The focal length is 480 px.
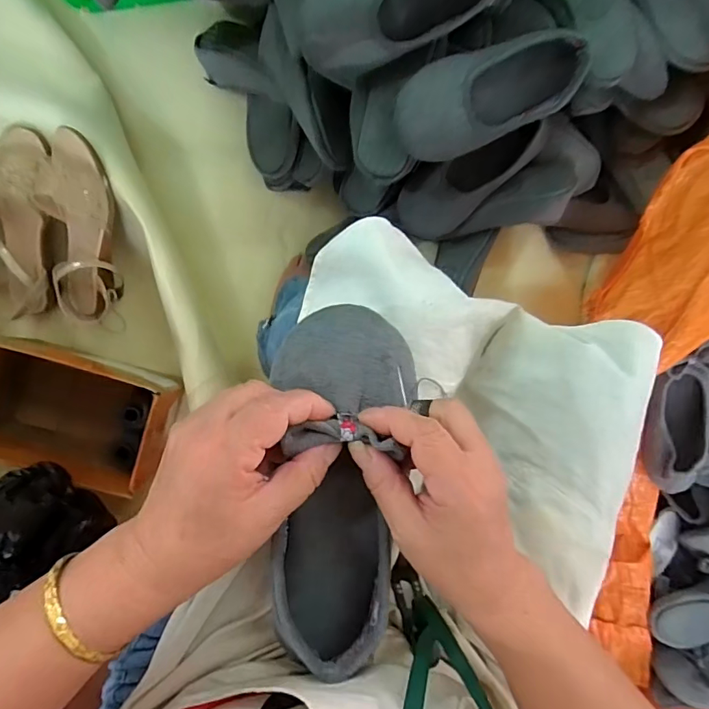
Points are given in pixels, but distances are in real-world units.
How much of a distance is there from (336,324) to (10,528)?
1.422 ft

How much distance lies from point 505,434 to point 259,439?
23.7cm

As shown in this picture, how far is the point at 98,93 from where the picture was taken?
0.681 meters

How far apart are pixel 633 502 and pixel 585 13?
667 millimetres

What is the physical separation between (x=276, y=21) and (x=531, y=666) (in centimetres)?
70.4

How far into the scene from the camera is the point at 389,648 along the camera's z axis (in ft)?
1.125

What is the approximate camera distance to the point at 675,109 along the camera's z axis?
0.674 m

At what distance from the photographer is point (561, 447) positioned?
1.219 ft

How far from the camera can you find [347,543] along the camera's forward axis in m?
0.329

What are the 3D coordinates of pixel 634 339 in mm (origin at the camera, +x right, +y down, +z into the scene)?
(233, -12, 403)

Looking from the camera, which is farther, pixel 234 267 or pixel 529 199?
pixel 234 267

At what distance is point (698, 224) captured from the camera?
1.905ft

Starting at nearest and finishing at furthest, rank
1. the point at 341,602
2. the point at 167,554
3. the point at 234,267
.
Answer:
the point at 167,554 → the point at 341,602 → the point at 234,267

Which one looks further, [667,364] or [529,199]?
[529,199]

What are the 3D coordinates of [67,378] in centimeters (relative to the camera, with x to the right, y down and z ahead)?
(-42.6, 3.5, 71.7)

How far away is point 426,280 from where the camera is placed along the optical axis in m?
0.362

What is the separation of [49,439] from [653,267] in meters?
0.858

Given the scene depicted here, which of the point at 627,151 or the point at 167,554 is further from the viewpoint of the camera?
the point at 627,151

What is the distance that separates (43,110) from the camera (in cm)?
63.3

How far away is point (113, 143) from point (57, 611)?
611 millimetres

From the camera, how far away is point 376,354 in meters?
0.297

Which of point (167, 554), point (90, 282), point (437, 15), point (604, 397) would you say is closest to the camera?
point (167, 554)

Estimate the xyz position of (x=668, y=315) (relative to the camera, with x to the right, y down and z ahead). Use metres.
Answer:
(0.388, -0.048, 0.598)
